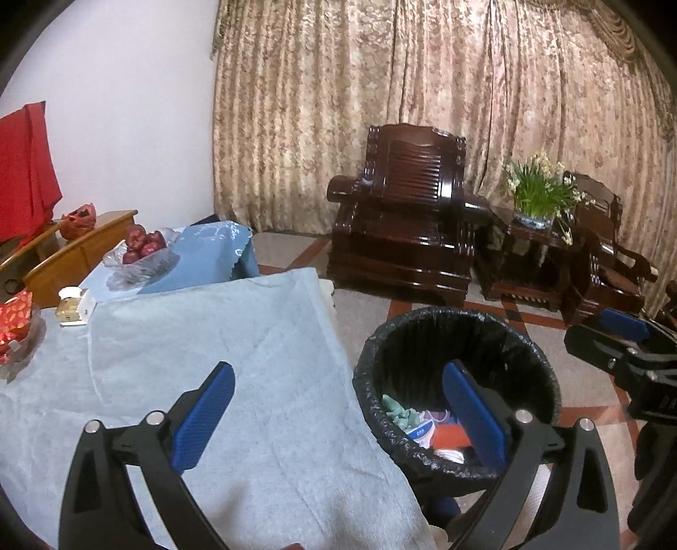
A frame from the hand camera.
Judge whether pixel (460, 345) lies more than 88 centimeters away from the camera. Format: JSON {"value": false}
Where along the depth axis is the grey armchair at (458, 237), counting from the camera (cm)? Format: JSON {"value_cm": null}
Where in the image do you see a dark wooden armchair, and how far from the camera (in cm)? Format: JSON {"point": [406, 212], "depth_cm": 168.0}
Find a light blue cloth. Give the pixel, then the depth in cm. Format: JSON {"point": [212, 347], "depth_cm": 39.9}
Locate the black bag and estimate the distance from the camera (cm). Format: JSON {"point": [423, 339], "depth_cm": 46.3}
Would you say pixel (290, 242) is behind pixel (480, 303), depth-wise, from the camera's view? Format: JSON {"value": true}
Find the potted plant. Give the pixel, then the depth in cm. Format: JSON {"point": [535, 199], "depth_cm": 110.7}
